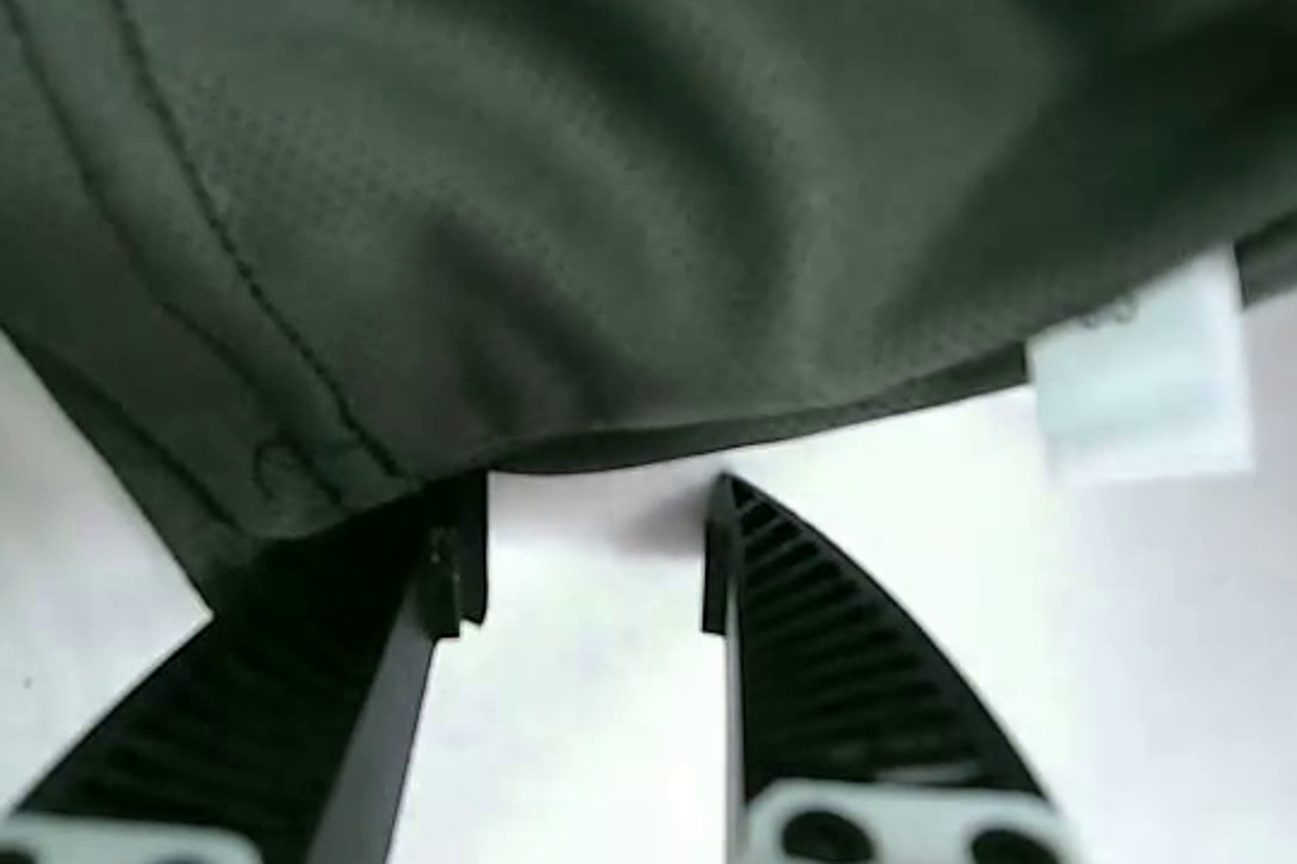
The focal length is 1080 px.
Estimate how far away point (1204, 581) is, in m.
0.127
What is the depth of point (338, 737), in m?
0.087
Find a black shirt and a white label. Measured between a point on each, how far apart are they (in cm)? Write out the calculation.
Black shirt: pixel (612, 75), depth ~ 10.0 cm
White label: pixel (1139, 391), depth ~ 11.3 cm
Difference across the image ~ 6.3 cm
Depth difference = 11.3 - 10.0 = 1.3 cm
Distance = sqrt(difference across the image**2 + depth difference**2) = sqrt(6.3**2 + 1.3**2) = 6.4 cm
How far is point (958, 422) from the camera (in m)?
0.118
